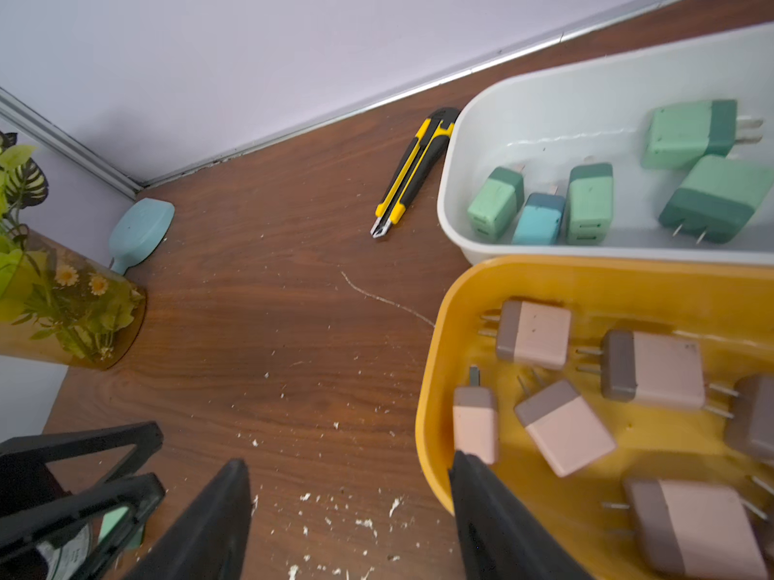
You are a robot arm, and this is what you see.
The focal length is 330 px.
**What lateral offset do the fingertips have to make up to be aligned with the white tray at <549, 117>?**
18.5 cm to the right.

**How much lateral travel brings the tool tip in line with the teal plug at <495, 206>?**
13.3 cm to the right.

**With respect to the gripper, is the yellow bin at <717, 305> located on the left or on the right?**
Right.

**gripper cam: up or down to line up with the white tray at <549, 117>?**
Up.

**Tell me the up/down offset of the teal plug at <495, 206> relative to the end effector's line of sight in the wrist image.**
2.3 cm up.

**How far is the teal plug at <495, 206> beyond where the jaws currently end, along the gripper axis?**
22.3 cm.

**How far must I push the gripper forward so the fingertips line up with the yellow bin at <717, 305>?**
10.8 cm.

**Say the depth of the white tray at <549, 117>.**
29.1 cm.

